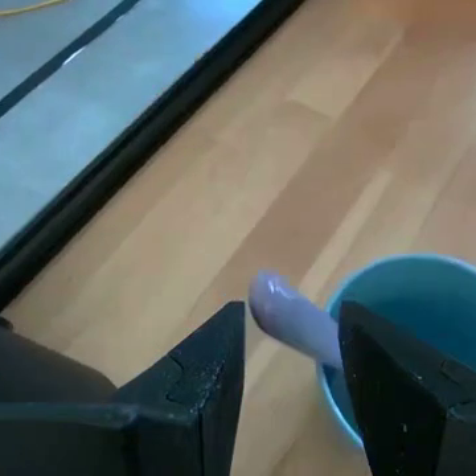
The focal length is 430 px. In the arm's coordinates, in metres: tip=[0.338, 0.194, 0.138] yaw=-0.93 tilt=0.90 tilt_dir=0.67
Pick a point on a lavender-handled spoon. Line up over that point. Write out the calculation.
Lavender-handled spoon: at (279, 307)
Where the gripper would land: (290, 319)
Error right in the image ≈ -0.003 m
Error up in the image ≈ 0.002 m
Image right, in the arm's axes = (cos(yaw), sin(yaw)) = (cos(-0.93), sin(-0.93)) = (0.598, -0.802)
Image up, in the arm's axes = (-sin(yaw), cos(yaw)) = (0.802, 0.598)
Move = error right · image right + error up · image up = -0.003 · (0.598, -0.802) + 0.002 · (0.802, 0.598) = (0.000, 0.004) m
Goal = tip + move = (0.338, 0.194) + (0.000, 0.004) = (0.338, 0.198) m
Length of the move = √(0.000² + 0.004²) = 0.004 m
Already lined up (within 0.02 m)? 0.004 < 0.02, so yes
